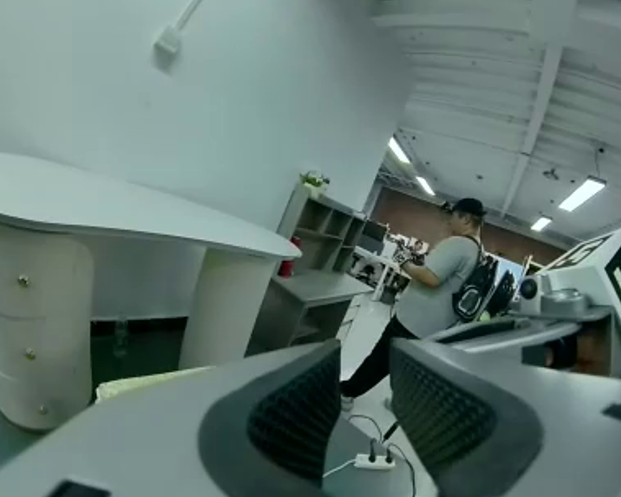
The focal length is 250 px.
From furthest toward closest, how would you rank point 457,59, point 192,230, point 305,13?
point 457,59 → point 305,13 → point 192,230

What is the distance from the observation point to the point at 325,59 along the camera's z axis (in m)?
1.284

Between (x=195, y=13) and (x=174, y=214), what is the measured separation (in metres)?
0.846

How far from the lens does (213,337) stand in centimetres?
99.4

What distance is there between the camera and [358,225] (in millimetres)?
2068

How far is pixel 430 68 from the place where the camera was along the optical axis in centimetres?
178.6

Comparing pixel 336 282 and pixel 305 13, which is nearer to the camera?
pixel 305 13

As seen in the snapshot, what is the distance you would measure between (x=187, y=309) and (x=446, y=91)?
2912 mm

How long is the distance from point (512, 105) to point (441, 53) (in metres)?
0.900

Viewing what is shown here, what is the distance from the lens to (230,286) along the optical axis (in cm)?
93.6

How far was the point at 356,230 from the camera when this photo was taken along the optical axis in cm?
208.0

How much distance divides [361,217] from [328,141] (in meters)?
0.692

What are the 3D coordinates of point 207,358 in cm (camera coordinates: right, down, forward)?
(-43.8, 46.2, 101.4)

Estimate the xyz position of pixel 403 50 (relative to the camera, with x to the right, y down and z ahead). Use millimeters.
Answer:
(795, -1817, 1722)

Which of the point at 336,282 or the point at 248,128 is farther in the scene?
the point at 336,282

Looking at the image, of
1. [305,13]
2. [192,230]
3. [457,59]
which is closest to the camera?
[192,230]

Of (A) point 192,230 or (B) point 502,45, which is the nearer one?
(A) point 192,230

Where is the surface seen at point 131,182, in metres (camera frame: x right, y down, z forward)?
(-0.752, -0.246, 0.934)

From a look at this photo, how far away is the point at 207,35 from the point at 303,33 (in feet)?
1.890

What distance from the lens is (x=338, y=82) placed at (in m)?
1.442

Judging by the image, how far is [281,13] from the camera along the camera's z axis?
0.966m

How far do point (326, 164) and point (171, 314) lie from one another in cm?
135.6

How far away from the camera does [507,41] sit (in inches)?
41.75
